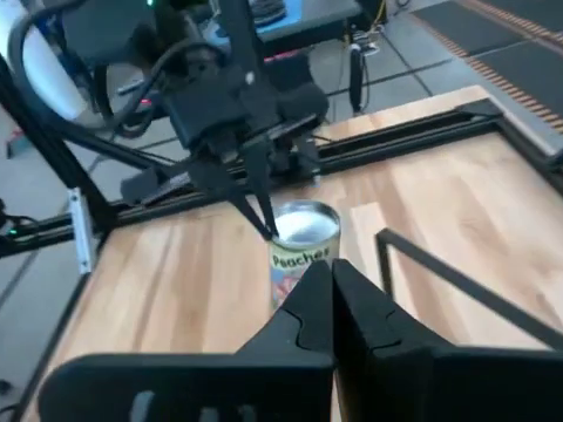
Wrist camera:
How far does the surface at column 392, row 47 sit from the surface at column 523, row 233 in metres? 3.72 m
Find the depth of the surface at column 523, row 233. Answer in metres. 0.47 m
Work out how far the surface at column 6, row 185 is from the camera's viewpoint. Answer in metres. 3.32 m
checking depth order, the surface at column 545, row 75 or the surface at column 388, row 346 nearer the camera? the surface at column 388, row 346
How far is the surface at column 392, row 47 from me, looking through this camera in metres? 3.72 m
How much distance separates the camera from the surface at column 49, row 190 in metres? 3.04 m
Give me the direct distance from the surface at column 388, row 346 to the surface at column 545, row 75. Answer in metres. 3.33 m
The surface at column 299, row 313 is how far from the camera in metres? 0.07 m
